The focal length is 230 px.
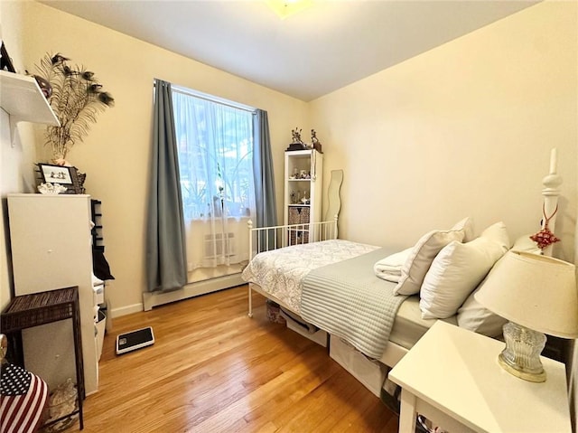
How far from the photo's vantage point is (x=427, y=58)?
2.30 meters

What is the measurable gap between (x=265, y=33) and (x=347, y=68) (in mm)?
1051

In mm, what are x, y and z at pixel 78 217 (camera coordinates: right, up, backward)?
(-1221, -5, -1314)

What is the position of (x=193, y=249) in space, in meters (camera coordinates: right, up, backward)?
(-1.15, -0.40, -2.74)

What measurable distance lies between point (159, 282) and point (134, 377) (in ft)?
3.43

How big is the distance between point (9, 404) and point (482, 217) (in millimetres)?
3080

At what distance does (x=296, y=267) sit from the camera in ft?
6.14

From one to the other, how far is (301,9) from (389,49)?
3.36 feet

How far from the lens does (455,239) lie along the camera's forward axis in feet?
4.26

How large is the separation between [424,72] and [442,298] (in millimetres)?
2343

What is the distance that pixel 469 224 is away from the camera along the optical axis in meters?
1.69

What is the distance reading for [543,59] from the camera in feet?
5.64

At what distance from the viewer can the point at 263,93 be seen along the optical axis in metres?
3.15

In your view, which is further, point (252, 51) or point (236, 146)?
point (236, 146)

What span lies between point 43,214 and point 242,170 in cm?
203

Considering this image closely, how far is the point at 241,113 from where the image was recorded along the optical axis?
3002 millimetres

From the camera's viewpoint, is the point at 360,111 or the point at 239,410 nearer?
the point at 239,410

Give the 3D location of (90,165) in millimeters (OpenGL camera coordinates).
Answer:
(-1823, 465, -2088)

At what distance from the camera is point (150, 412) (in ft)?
4.18

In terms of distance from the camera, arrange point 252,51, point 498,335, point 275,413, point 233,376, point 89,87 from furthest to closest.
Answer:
point 252,51
point 89,87
point 233,376
point 275,413
point 498,335

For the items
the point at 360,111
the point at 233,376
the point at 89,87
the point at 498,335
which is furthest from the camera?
the point at 360,111

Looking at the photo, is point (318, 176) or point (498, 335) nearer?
point (498, 335)

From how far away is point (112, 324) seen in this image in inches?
83.7
